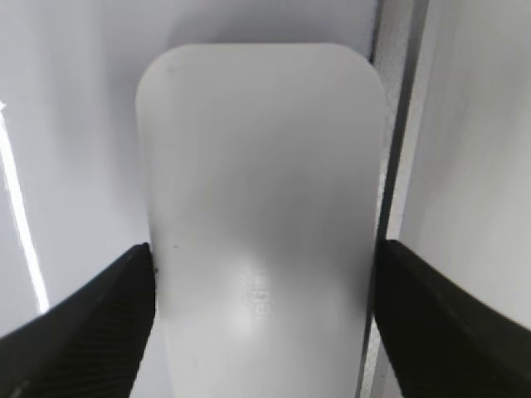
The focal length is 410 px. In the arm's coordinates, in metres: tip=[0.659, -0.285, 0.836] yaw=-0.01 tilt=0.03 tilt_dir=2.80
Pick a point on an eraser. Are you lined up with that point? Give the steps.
Eraser: at (261, 208)
Spot straight below the gripper: (263, 269)
Offset right in the picture ≈ 0.000 m
Offset up in the picture ≈ 0.023 m
Picture right, in the arm's axes = (cos(yaw), sin(yaw)) = (cos(-0.01), sin(-0.01)) = (1.000, -0.010)
Picture up, in the arm's axes = (-sin(yaw), cos(yaw)) = (0.010, 1.000)
Move = offset right × picture right + offset up × picture up = 0.000 × (1.000, -0.010) + 0.023 × (0.010, 1.000) = (0.000, 0.023) m
New position = tip + move = (0.659, -0.285) + (0.000, 0.023) = (0.659, -0.262) m
Distance to move = √(0.000² + 0.023²) = 0.023 m
Lined up (within 0.02 m)? 0.023 ≥ 0.02, so no
